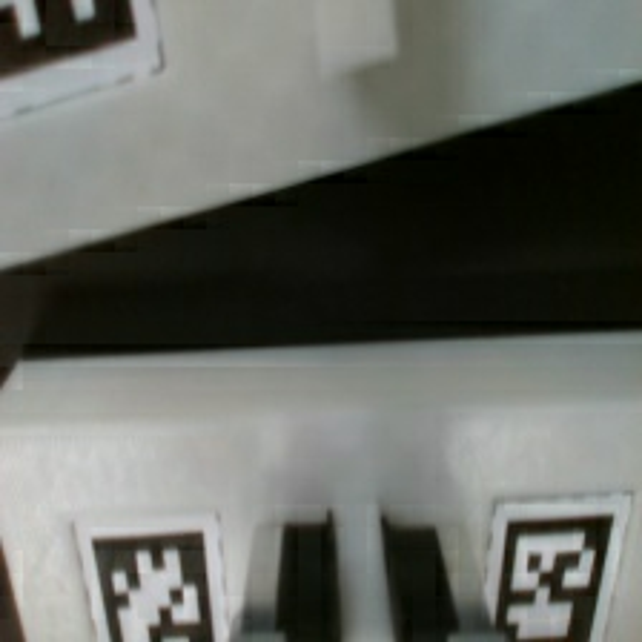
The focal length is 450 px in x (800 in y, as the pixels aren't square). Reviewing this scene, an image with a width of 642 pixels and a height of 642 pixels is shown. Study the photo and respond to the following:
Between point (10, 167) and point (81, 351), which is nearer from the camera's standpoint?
point (10, 167)

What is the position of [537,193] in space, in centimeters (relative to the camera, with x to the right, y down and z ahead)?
(3.7, -1.2, 8.0)

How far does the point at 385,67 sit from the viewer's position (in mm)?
62

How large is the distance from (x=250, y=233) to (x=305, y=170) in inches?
0.68

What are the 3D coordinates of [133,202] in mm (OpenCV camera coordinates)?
(-28, -9, 66)

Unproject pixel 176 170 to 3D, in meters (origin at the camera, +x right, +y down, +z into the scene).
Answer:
(-0.021, -0.012, 0.065)

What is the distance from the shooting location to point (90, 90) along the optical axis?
0.203 feet

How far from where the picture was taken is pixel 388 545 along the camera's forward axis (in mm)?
68

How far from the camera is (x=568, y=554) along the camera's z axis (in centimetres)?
7.2

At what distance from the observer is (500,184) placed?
0.259 feet

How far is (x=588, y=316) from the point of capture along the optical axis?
0.09m

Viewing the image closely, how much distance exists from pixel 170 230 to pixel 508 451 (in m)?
0.06

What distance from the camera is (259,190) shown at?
67mm

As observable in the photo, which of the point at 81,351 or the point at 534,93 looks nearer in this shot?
the point at 534,93

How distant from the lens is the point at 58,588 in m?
0.07

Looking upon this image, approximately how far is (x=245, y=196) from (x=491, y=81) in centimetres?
3.6

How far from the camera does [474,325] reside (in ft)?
0.28

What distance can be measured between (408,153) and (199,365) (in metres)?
0.04

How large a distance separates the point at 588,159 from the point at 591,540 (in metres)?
0.04
